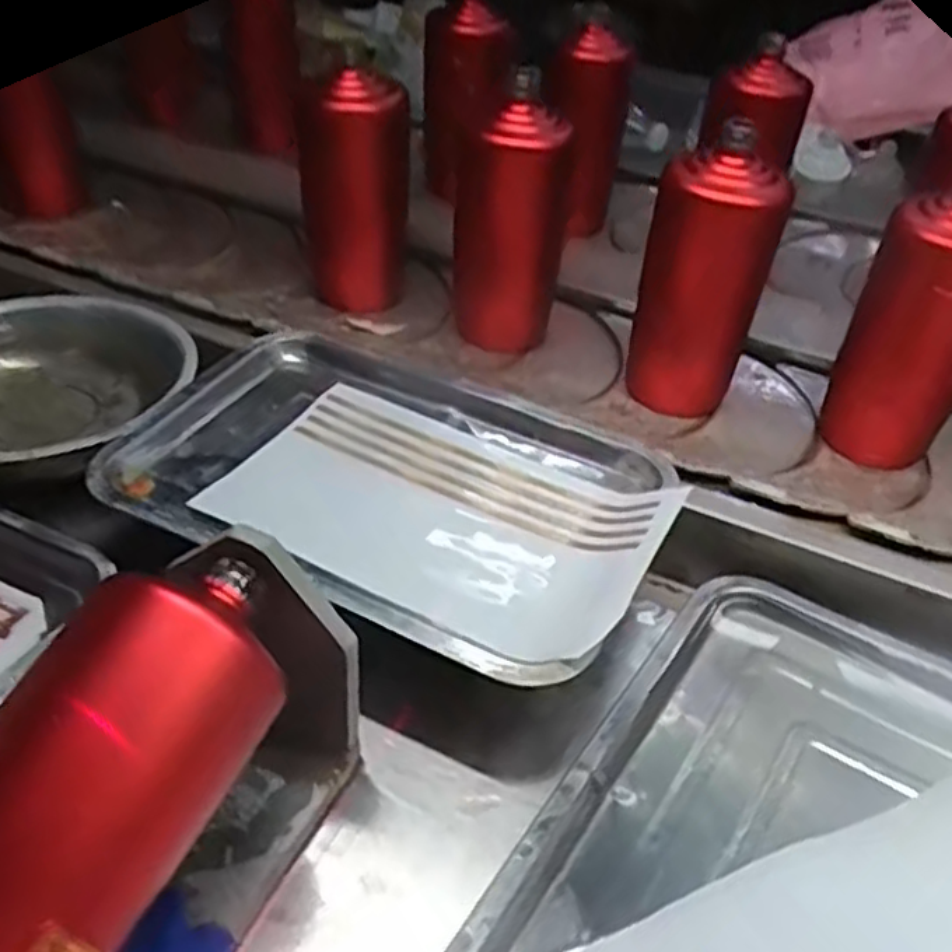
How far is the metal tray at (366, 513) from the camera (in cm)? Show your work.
Edge pixels: (176, 395), (633, 600)
Real size: about 30.1 cm
Size in pixels = sqrt((633 - 176)^2 + (600 - 395)^2) = 501 px
Focal length: about 870 px
Distance = focal length * real size / size in pixels = 870 * 30.1 / 501 = 52.3 cm
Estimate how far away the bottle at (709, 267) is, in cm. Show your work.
Edge pixels: (748, 119), (651, 411)
Real size: about 21.8 cm
Size in pixels = sqrt((748 - 651)^2 + (411 - 119)^2) = 308 px
Distance = focal length * real size / size in pixels = 870 * 21.8 / 308 = 61.6 cm
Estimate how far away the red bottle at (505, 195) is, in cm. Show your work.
Edge pixels: (526, 71), (502, 354)
Real size: about 21.6 cm
Size in pixels = sqrt((526 - 502)^2 + (354 - 71)^2) = 284 px
Distance = focal length * real size / size in pixels = 870 * 21.6 / 284 = 66.2 cm
